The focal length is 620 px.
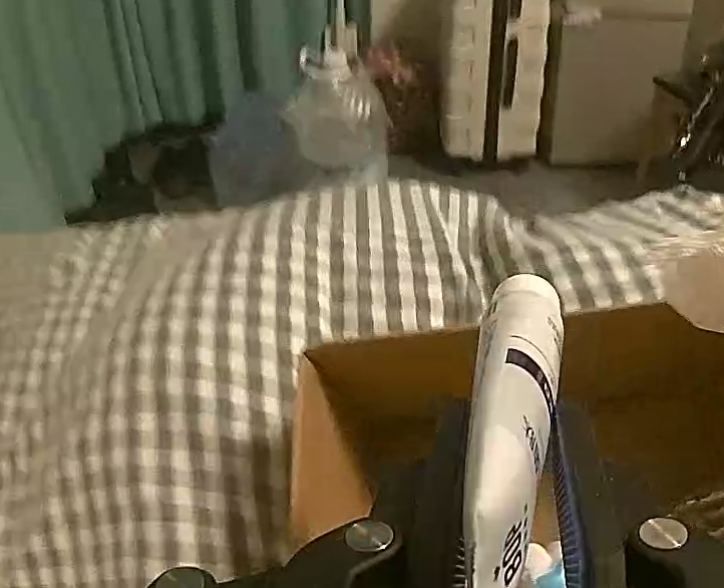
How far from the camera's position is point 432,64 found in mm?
1776

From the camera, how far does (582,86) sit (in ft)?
5.31

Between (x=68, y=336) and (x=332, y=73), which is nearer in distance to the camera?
(x=68, y=336)

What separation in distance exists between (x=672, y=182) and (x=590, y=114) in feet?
2.21

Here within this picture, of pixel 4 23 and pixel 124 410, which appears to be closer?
pixel 124 410

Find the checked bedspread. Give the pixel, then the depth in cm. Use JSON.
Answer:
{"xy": [132, 378], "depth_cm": 33.6}

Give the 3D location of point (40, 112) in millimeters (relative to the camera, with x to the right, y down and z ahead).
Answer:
(-910, -464, 1483)

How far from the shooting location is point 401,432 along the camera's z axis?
34.2 cm

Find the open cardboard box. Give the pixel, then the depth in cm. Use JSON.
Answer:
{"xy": [333, 438], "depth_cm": 28.5}

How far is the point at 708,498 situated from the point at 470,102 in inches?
59.96

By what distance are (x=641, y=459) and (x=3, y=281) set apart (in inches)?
21.41

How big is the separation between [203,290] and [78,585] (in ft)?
0.64

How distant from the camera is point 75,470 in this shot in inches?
12.66

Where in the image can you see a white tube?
(518, 378)

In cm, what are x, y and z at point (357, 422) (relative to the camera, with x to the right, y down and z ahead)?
(-0.4, 6.8, 32.3)

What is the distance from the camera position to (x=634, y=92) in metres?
1.62

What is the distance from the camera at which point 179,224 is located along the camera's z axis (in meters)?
0.52

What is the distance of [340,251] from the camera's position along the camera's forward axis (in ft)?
1.37

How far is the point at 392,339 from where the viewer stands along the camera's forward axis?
0.26 meters

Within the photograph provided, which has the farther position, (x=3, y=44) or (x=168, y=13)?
(x=168, y=13)
